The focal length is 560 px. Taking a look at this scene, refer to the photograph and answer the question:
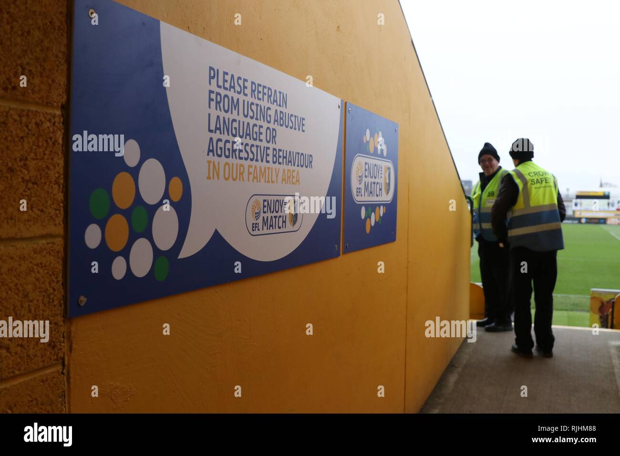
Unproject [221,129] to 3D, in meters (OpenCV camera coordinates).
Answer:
(-0.23, -0.25, 1.42)

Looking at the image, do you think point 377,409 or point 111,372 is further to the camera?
point 377,409

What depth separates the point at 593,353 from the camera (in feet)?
15.3

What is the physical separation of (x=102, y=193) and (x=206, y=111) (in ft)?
1.26

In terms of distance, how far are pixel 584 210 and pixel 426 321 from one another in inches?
1628

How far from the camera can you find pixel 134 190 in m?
1.18

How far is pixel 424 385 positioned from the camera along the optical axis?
12.0 feet

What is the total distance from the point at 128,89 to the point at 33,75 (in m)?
0.21

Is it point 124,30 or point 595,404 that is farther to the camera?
point 595,404

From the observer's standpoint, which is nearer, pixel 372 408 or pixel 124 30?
pixel 124 30

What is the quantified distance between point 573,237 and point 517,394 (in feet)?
88.0

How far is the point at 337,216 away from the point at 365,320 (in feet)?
2.11

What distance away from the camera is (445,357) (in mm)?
4328

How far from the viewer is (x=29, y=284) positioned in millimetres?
978

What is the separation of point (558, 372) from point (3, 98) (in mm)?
4265

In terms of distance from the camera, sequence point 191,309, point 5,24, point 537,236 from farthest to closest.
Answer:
point 537,236 → point 191,309 → point 5,24

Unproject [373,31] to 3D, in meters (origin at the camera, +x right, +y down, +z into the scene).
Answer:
(0.29, -0.90, 2.57)

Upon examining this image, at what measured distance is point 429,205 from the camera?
12.2 ft

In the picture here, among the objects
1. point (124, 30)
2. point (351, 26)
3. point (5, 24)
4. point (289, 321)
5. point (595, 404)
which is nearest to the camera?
point (5, 24)

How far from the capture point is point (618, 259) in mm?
18594

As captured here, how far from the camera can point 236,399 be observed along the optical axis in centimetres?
157

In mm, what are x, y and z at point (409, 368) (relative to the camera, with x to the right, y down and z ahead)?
(584, 827, 3268)

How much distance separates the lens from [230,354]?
1536 mm
